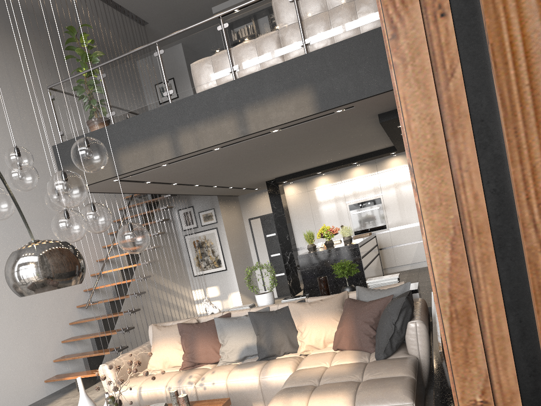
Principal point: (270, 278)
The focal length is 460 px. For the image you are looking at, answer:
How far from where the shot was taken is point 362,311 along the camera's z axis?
13.2ft

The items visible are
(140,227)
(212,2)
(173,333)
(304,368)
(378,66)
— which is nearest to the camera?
(140,227)

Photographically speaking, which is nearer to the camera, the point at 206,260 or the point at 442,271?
the point at 442,271

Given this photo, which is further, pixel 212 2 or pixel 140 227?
pixel 212 2

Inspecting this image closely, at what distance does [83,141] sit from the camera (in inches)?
121

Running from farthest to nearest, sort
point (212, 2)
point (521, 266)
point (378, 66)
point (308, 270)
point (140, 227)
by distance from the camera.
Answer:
point (212, 2), point (308, 270), point (378, 66), point (140, 227), point (521, 266)

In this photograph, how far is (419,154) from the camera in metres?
0.58

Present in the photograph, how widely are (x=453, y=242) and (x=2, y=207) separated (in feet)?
10.6

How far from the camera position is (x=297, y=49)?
483 cm

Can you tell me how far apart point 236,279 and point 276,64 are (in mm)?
6095

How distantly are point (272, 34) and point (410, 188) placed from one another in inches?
199

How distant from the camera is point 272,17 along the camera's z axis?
4854 millimetres

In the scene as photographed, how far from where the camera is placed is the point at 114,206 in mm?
8756

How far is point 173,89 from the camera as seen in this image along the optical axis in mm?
5344

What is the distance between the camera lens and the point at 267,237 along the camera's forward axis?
37.0 feet

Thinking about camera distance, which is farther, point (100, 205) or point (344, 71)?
point (344, 71)

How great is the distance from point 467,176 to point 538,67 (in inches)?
5.4

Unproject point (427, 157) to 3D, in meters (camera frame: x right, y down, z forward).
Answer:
(0.20, -0.15, 0.58)

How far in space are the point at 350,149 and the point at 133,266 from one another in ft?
13.5

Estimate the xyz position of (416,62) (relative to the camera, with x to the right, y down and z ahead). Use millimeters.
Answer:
(178, -263, 564)

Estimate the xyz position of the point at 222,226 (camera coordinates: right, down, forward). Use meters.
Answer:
(-1.08, -1.16, 10.35)

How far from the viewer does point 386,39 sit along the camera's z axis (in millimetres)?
789

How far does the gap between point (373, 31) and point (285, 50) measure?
0.92 m
